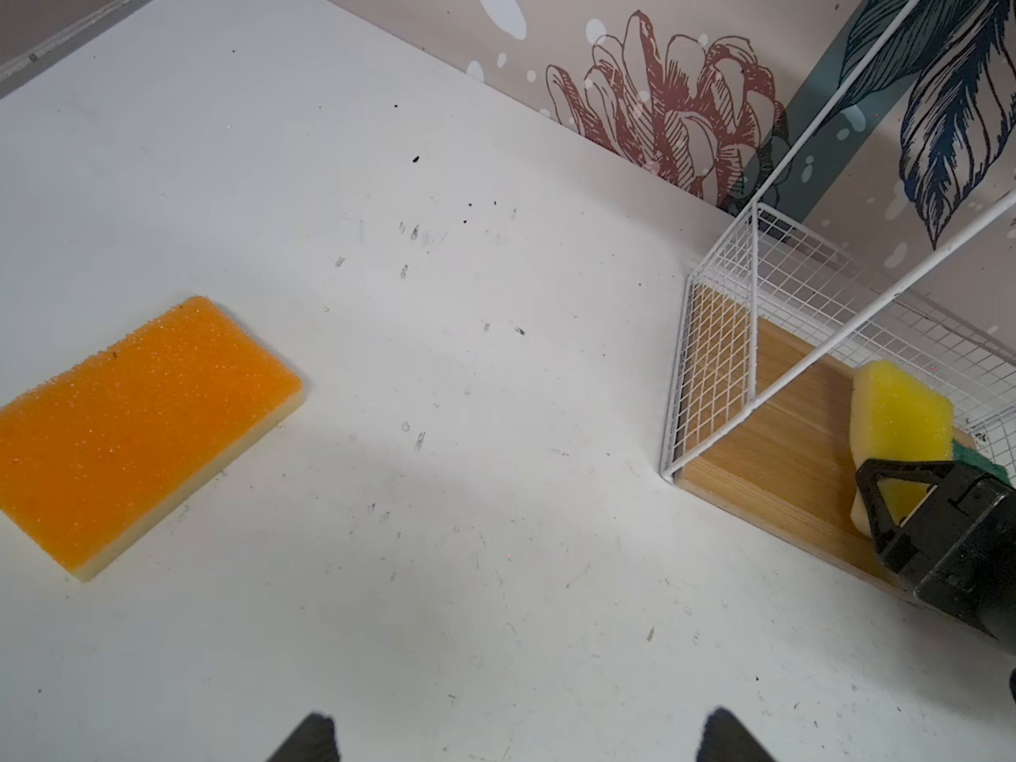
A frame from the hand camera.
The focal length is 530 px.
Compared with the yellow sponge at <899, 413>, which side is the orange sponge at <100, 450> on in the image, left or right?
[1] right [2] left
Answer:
[2] left
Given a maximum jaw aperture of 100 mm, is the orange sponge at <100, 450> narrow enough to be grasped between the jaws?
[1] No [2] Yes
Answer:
[2] Yes
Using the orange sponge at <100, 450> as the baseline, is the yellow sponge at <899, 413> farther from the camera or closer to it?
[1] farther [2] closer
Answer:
[1] farther
